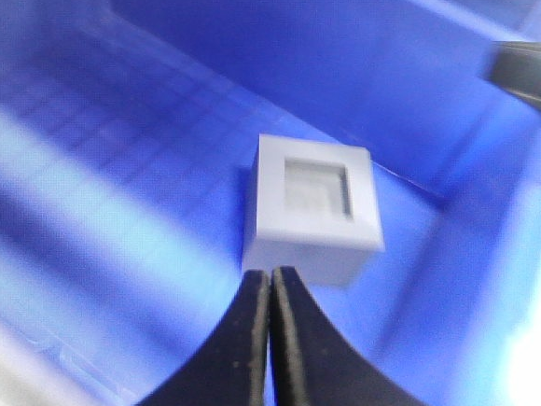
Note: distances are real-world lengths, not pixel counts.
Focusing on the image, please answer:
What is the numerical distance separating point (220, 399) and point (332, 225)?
0.274 metres

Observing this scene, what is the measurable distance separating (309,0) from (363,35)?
5.8cm

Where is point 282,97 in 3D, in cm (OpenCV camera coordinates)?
(1.3, -11.4, 49.5)

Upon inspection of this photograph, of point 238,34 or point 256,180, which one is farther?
point 238,34

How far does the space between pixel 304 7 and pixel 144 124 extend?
19.2 cm

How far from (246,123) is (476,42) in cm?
22.7

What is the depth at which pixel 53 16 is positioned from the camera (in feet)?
1.556

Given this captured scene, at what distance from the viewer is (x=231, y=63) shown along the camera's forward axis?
1.650ft

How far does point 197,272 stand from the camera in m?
0.374

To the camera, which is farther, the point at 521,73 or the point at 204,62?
the point at 204,62

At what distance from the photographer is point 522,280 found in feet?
0.762

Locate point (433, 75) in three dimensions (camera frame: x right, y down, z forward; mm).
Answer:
(139, -109, 392)

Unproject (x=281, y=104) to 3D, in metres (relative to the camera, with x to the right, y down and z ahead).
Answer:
(0.012, -0.109, 0.501)

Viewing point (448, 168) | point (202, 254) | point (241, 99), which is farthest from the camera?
point (241, 99)

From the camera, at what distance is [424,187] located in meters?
0.472

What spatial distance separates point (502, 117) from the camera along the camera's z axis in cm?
38.1

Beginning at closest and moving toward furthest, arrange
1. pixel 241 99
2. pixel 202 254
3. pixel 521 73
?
pixel 521 73 < pixel 202 254 < pixel 241 99

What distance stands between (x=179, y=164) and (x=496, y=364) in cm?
31.3

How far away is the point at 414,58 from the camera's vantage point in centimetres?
39.1

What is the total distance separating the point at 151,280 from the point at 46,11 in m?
0.305

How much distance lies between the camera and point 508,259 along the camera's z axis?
0.779 feet

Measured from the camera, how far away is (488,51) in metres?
0.357

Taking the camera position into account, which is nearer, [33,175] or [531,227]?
[531,227]
